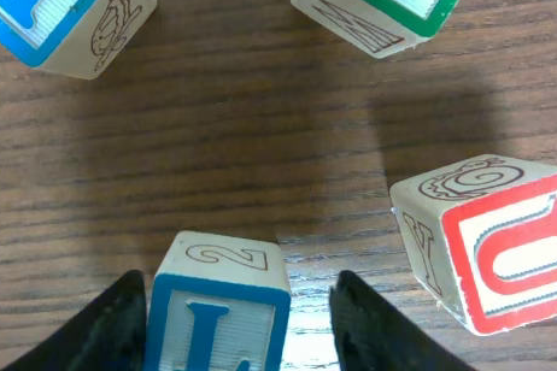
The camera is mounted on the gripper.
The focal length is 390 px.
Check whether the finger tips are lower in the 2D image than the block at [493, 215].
yes
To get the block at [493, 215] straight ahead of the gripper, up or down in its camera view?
up
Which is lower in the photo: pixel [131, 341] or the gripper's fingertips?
pixel [131, 341]
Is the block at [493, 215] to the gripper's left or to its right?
right
